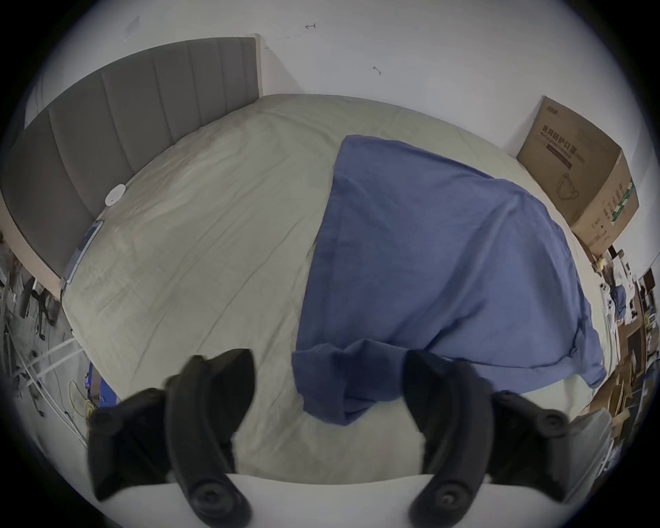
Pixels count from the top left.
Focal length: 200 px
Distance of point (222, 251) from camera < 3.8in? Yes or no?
no

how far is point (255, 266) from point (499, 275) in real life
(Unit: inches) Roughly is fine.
Around 11in.

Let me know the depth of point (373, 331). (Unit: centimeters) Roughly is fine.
Approximately 15cm.

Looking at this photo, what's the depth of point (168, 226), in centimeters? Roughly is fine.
I'd say 20cm.

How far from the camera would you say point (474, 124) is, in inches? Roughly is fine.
I'd estimate 26in.

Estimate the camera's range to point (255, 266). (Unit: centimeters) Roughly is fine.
Roughly 18cm from the viewpoint.

